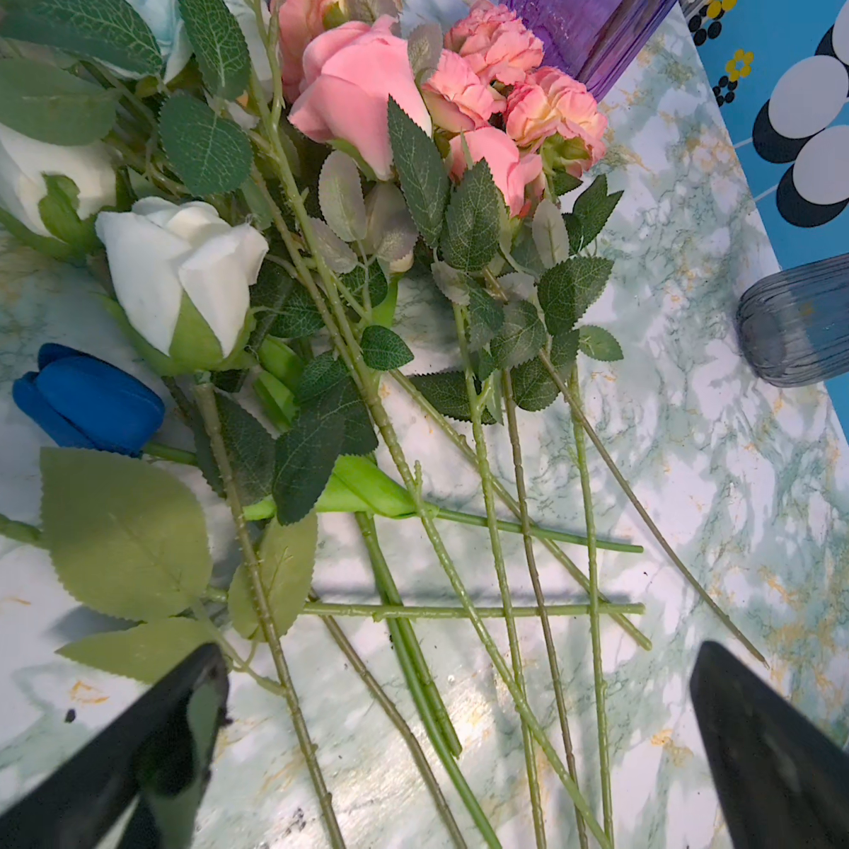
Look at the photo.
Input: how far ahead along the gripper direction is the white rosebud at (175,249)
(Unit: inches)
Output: 4.3
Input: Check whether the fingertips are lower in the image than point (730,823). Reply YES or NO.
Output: NO
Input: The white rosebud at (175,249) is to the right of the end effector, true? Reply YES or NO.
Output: NO
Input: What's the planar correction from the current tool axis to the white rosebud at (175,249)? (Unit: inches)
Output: 3.8 to the left, 2.2 up
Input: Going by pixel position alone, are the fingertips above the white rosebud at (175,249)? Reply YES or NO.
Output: NO
